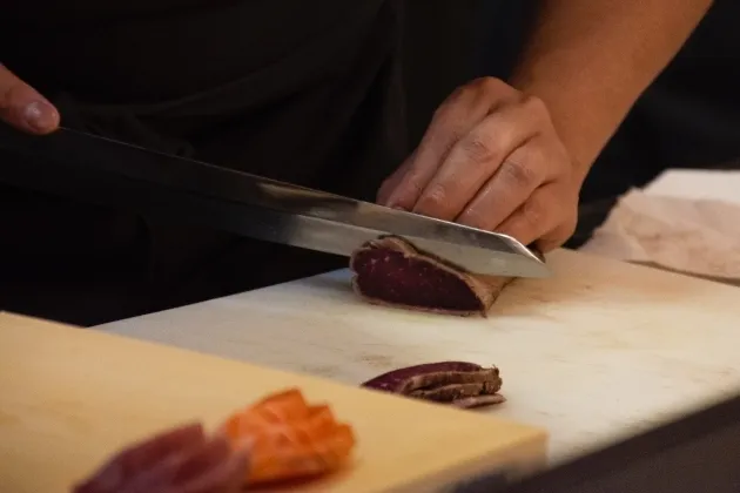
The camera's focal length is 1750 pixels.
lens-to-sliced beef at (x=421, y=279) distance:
34 inches
